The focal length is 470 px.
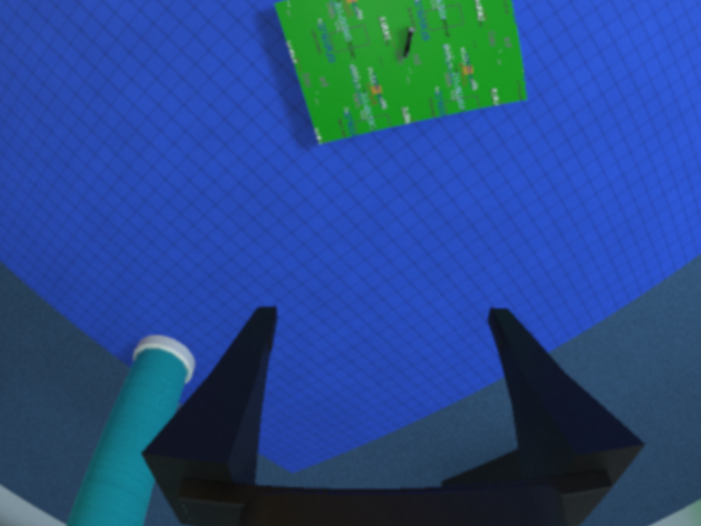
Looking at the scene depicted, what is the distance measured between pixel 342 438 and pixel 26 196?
597mm

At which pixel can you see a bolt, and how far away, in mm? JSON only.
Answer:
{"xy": [409, 40], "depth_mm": 375}

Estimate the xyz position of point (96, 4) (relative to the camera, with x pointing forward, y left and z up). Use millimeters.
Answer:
(363, 247, 254)

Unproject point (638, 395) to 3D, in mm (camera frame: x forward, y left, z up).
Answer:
(2010, -1468, -674)

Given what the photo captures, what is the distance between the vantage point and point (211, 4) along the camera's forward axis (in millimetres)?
373

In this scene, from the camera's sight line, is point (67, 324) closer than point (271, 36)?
No

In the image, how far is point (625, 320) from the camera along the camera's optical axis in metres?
1.716

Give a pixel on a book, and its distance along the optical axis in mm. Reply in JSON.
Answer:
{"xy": [371, 34], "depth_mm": 378}

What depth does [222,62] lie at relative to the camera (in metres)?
0.405

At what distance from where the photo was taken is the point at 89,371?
194.8cm

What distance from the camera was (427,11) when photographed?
0.364 metres

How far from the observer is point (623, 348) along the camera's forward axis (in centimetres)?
180.8

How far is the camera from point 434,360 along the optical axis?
24.64 inches

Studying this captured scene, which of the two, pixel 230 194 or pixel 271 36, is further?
pixel 230 194

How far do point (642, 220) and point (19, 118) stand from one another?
749 mm

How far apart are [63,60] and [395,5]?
1.118 ft

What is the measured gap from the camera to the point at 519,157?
45.8cm

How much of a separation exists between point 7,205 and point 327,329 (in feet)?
1.497
